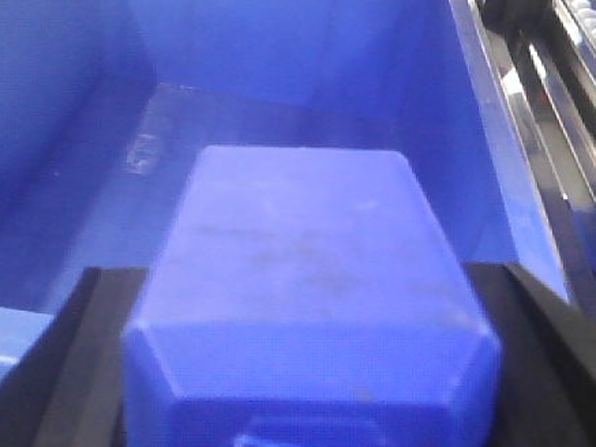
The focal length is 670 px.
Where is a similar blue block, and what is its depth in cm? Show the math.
Pixel: (308, 334)
Endpoints: (134, 312), (482, 312)
Apparent size = 482 - 134 = 348 px
Real size ≈ 3.7 cm
Depth = focal length · real size / apparent size = 670 · 3.7 / 348 = 7.1 cm
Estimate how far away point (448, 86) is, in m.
0.515
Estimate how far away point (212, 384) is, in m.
0.064
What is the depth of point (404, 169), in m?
0.109
